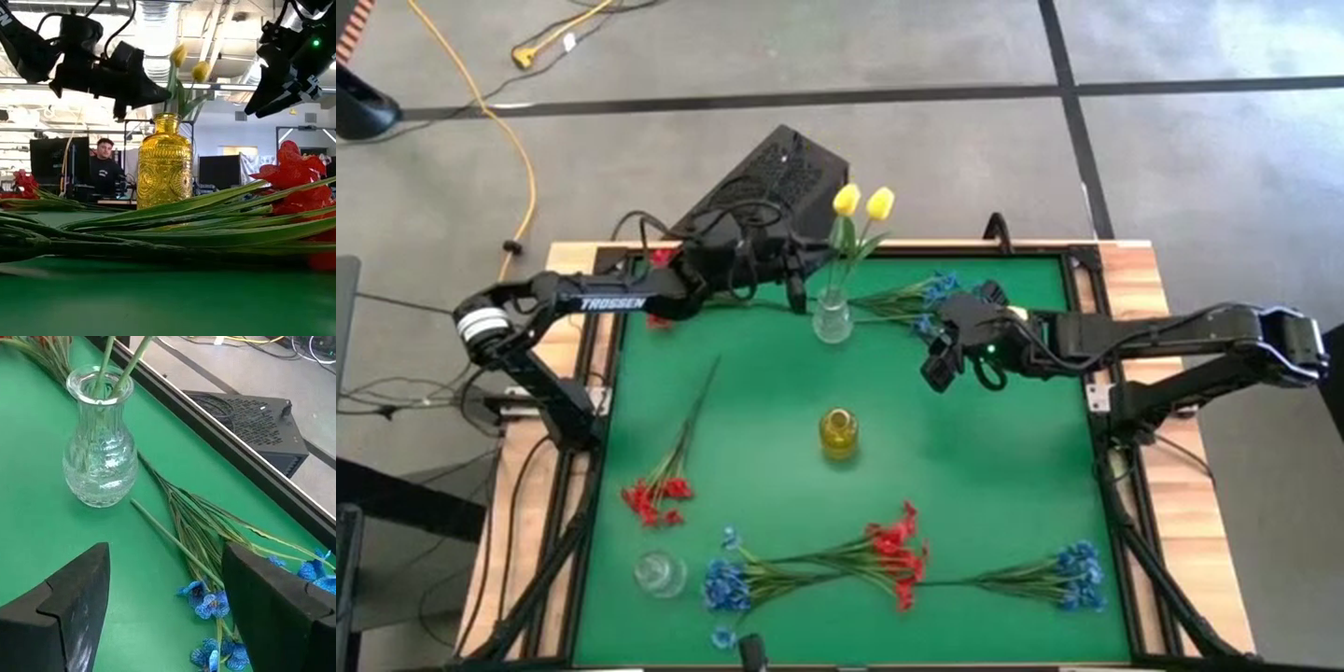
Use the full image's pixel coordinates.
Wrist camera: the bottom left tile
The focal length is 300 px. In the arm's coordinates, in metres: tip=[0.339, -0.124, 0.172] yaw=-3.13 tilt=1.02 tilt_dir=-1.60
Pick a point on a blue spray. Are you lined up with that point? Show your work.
Blue spray: at (211, 602)
Where the gripper would land if it went straight down: (137, 658)
Offset right in the image: about 0.059 m
Offset up in the image: about 0.039 m
Image right, in the arm's axes = (cos(yaw), sin(yaw)) = (cos(-3.13), sin(-3.13)) = (-1.000, -0.012)
Image up, in the arm's axes = (-sin(yaw), cos(yaw)) = (0.012, -1.000)
Move = offset right * image right + offset up * image up = 0.059 * (-1.000, -0.012) + 0.039 * (0.012, -1.000) = (-0.059, -0.040) m
New position = tip + move = (0.339, -0.124) + (-0.059, -0.040) = (0.280, -0.164) m
Length of the move = sqrt((-0.059)^2 + (-0.040)^2) = 0.071 m
Lined up (within 0.02 m)? 0.071 >= 0.02, so no
